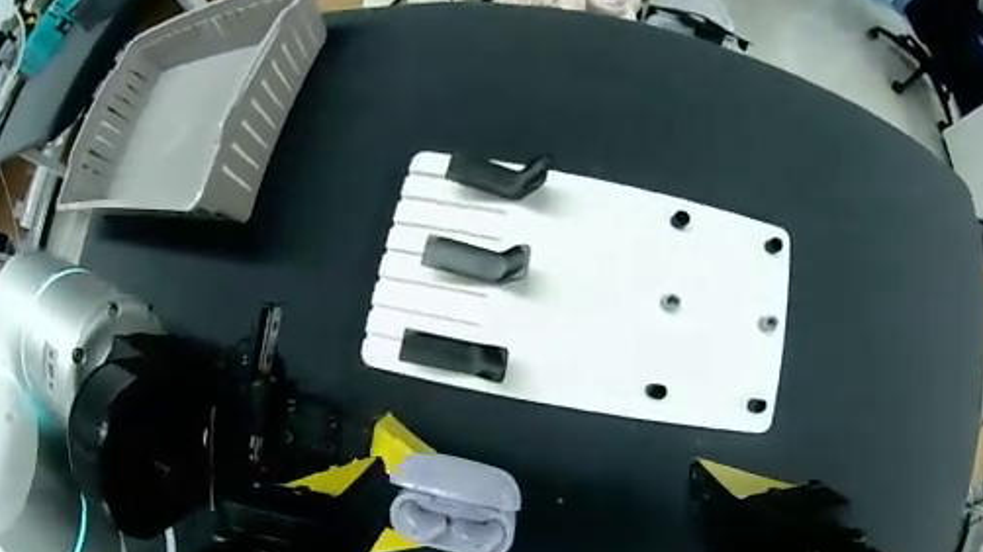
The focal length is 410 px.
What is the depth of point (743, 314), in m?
0.274
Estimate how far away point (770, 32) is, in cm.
123.4
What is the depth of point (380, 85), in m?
0.303
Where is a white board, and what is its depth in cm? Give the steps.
Pixel: (629, 302)
Opposite edges: (564, 405), (605, 182)
Apparent size = √((605 - 564)² + (405 - 182)²) = 227 px
Real size ≈ 15.9 cm
Depth = focal length × real size / apparent size = 410 × 15.9 / 227 = 28.7 cm
